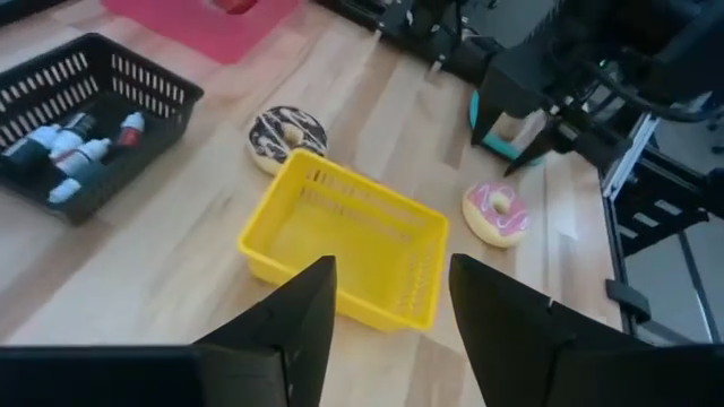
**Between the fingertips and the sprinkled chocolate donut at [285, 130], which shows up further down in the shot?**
The fingertips are further down in the shot.

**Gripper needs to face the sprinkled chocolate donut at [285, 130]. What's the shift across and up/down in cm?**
9.2 centimeters to the left and 0.1 centimeters up should do it.

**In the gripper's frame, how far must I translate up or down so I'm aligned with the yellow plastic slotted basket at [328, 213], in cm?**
For the arm to point straight at the yellow plastic slotted basket at [328, 213], its up/down shift in gripper coordinates is 7.3 centimeters down.

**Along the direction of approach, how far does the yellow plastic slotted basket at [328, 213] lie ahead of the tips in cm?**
Approximately 23.9 centimeters.

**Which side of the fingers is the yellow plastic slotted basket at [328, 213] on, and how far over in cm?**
About 4.6 centimeters to the left.

